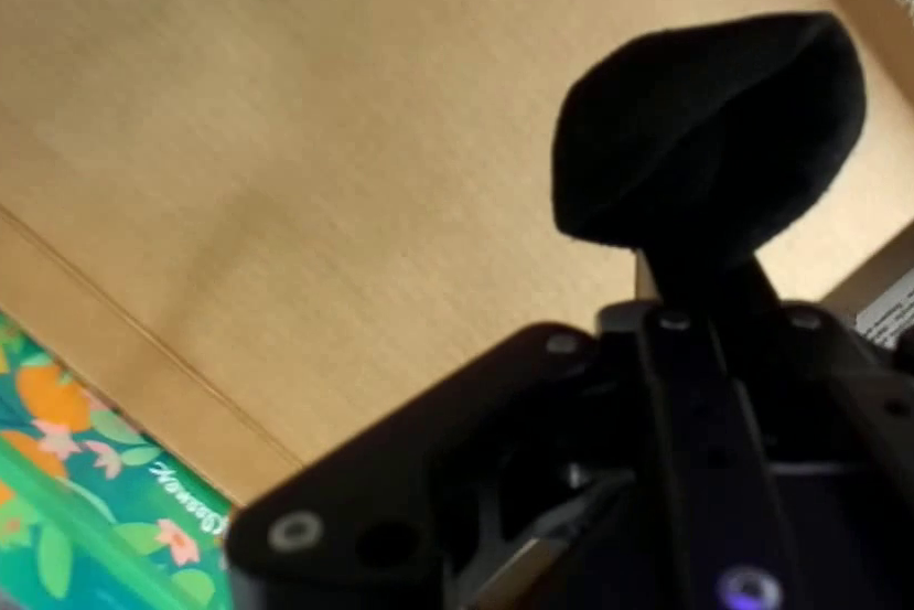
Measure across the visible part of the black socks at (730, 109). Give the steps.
True size ≈ 5.3 cm
Opposite edges: (590, 242), (832, 14)
Size in the image = sqrt((832 - 590)^2 + (242 - 14)^2) = 332 px
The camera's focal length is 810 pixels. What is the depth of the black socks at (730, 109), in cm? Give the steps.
Depth = focal length * true size / size in the image = 810 * 5.3 / 332 = 12.9 cm
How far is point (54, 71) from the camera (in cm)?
31.4
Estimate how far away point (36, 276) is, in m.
0.31
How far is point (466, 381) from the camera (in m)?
0.11
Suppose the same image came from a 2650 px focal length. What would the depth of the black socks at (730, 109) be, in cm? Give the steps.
Depth = focal length * true size / size in the image = 2650 * 5.3 / 332 = 42.3 cm
